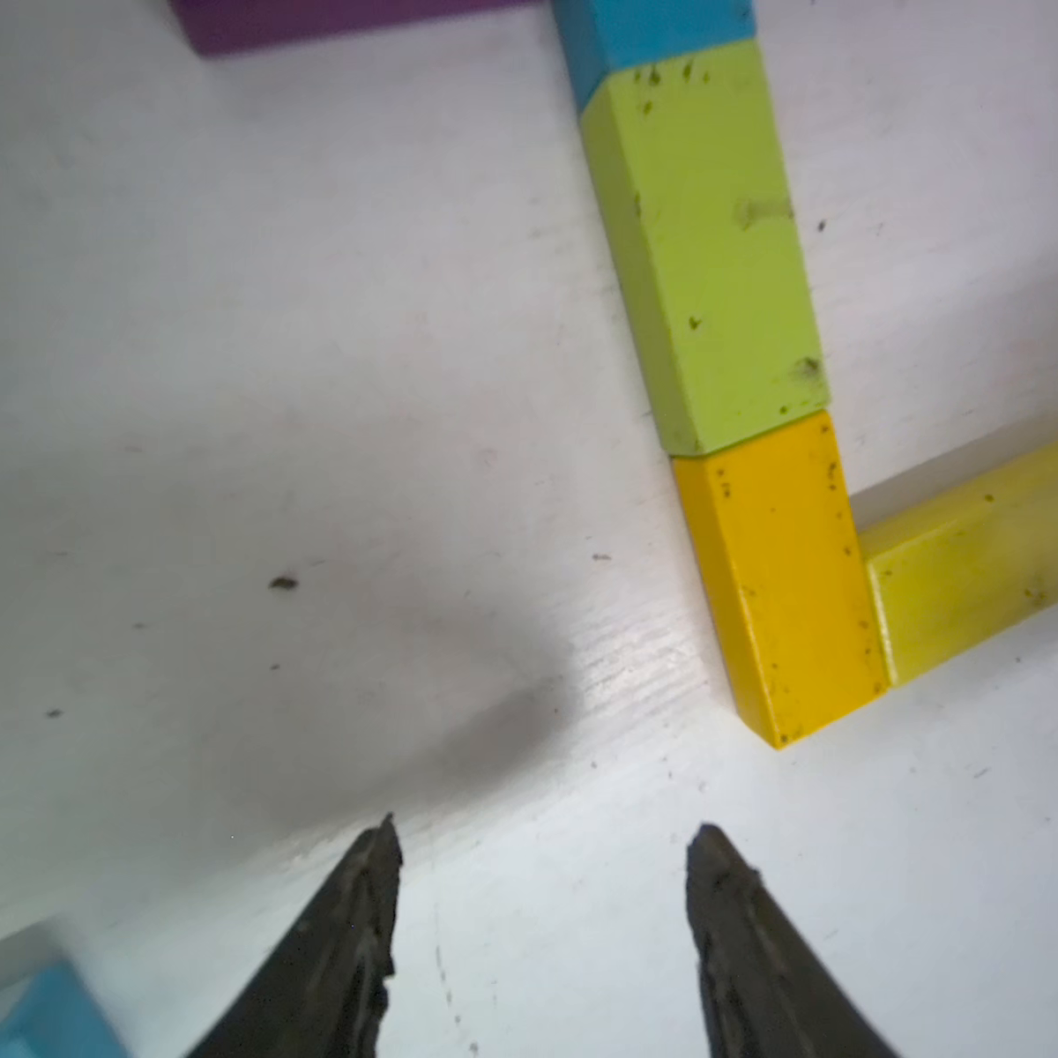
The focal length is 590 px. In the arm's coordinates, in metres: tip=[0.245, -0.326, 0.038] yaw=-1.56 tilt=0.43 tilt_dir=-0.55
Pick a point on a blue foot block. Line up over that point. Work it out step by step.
Blue foot block: at (616, 34)
Where the gripper would land: (513, 768)
Gap right in the image ~ 0.014 m
Gap up in the image ~ 0.122 m
Image right, in the arm's axes = (cos(yaw), sin(yaw)) = (cos(-1.56), sin(-1.56)) = (0.011, -1.000)
Image up, in the arm's axes = (-sin(yaw), cos(yaw)) = (1.000, 0.011)
Move = gap right * image right + gap up * image up = 0.014 * (0.011, -1.000) + 0.122 * (1.000, 0.011) = (0.122, -0.013) m
Target = tip + move = (0.245, -0.326) + (0.122, -0.013) = (0.367, -0.339) m
Length of the move = sqrt(0.122**2 + (-0.013)**2) = 0.123 m
Lined up already (within 0.02 m)? 0.123 >= 0.02, so no
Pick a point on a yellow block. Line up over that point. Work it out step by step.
Yellow block: at (1039, 526)
Where the gripper would land: (513, 768)
Gap right in the image ~ 0.112 m
Gap up in the image ~ 0.045 m
Image right, in the arm's axes = (cos(yaw), sin(yaw)) = (cos(-1.56), sin(-1.56)) = (0.011, -1.000)
Image up, in the arm's axes = (-sin(yaw), cos(yaw)) = (1.000, 0.011)
Move = gap right * image right + gap up * image up = 0.112 * (0.011, -1.000) + 0.045 * (1.000, 0.011) = (0.046, -0.112) m
Target = tip + move = (0.245, -0.326) + (0.046, -0.112) = (0.291, -0.438) m
Length of the move = sqrt(0.046**2 + (-0.112)**2) = 0.121 m
Lined up already (within 0.02 m)? 0.121 >= 0.02, so no
